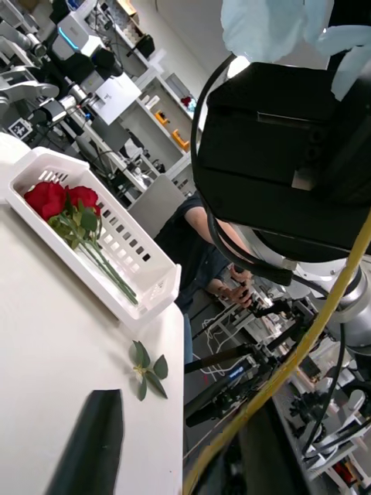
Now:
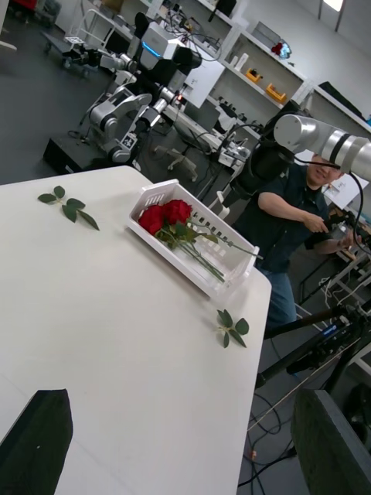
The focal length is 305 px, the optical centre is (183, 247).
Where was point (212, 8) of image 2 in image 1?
[132, 46]
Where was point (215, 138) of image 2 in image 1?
[120, 160]
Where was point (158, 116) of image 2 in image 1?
[64, 112]
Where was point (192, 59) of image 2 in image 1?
[113, 66]
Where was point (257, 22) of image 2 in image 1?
[171, 73]
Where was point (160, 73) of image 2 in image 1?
[73, 69]
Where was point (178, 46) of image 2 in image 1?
[99, 47]
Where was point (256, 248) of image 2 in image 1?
[179, 267]
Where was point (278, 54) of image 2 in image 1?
[186, 106]
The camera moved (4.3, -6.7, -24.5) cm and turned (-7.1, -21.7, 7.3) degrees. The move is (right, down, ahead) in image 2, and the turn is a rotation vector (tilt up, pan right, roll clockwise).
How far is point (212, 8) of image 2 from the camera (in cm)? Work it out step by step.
Match in image 1: (132, 46)
Lens distortion: too large to triangulate
Estimated depth ≈ 483.3 cm
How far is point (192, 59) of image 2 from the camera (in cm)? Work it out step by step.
Match in image 1: (113, 66)
Lens distortion: small
With the camera's turn undone = (113, 66) rotated by (7.1, 21.7, -7.3) degrees = (203, 21)
Parallax in y = 21 − 59 = -38 px
Pixels from centre = 21 − 247 = -226 px
Depth = (focal length × move down − pixels from centre × move ahead) ÷ parallax = (305 × (-6.7) − (-226) × (-24.5)) ÷ (-38) = (-2043.5 − 5537) ÷ (-38) = -7580.5 ÷ (-38) = 199.5 cm
